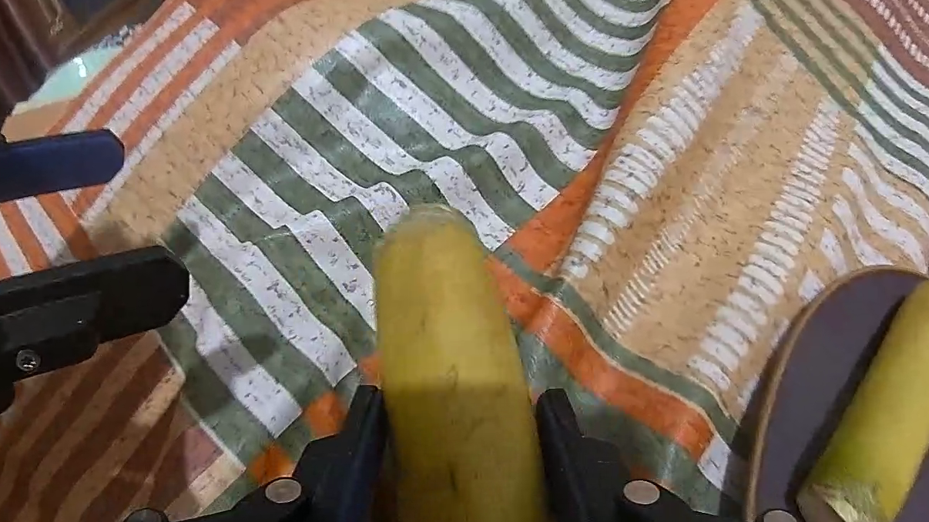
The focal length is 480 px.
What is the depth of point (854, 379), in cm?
11.8
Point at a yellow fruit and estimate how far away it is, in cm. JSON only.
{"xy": [472, 497], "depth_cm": 8.7}
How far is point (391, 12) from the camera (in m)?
0.186
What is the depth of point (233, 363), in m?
0.128
